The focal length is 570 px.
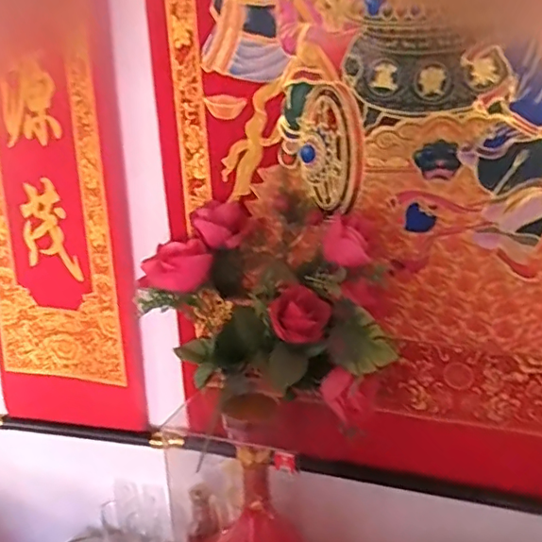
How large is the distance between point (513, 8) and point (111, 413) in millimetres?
676

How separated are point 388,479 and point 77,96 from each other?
1.844 ft

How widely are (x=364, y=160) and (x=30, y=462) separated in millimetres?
890

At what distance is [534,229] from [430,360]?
0.172 metres

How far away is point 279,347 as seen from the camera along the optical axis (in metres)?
0.584

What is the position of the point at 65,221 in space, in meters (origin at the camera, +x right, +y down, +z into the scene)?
(-0.257, -0.062, 0.706)

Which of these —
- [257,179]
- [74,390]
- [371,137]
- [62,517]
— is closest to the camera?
[371,137]

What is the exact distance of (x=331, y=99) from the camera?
566 millimetres

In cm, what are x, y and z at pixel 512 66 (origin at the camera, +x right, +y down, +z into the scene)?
(21.6, -18.3, 50.7)

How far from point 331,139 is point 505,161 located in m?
0.168

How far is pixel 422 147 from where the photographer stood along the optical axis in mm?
550

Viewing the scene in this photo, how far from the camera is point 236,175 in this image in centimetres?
63.1

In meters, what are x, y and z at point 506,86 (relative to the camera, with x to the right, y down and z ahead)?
(0.214, -0.168, 0.514)

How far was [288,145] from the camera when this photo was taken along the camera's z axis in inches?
23.53

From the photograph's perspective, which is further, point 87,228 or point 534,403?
point 87,228

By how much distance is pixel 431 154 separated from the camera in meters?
0.550

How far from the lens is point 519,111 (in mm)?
518

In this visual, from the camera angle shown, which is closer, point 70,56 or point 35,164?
point 70,56

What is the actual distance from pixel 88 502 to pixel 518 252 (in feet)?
3.110

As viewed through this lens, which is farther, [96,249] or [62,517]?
[62,517]

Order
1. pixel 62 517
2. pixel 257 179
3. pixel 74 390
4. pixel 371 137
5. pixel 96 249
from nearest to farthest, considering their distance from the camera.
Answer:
pixel 371 137, pixel 257 179, pixel 96 249, pixel 74 390, pixel 62 517

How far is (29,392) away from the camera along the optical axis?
0.816m

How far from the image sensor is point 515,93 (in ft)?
1.686
